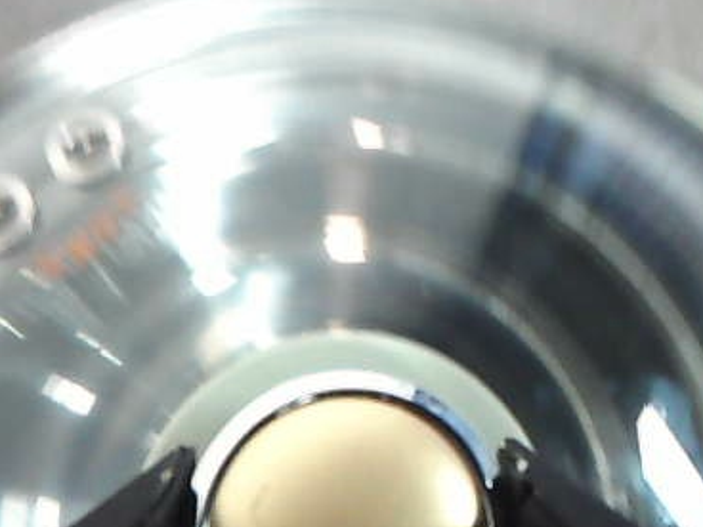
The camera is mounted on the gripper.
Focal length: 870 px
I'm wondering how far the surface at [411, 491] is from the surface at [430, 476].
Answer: roughly 4 millimetres
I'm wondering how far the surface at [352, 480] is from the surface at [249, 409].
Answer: roughly 24 millimetres
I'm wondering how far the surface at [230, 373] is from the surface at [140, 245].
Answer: roughly 79 millimetres
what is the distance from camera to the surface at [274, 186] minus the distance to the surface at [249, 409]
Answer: roughly 92 millimetres
